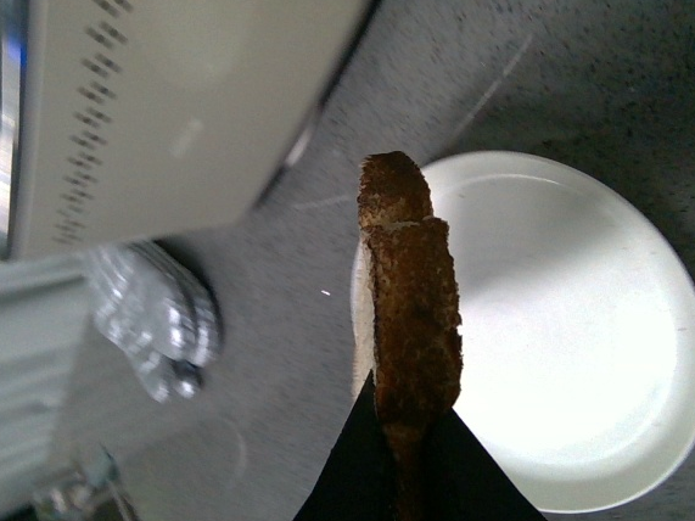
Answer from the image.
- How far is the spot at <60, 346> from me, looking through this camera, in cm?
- ~79.3cm.
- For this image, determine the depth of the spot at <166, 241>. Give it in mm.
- ~513mm.
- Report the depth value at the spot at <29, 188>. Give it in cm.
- ~22.1cm.
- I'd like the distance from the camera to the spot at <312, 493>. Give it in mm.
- ~65mm.
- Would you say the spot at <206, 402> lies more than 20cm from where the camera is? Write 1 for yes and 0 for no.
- 1
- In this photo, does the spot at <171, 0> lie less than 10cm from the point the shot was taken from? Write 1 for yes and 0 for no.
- 0
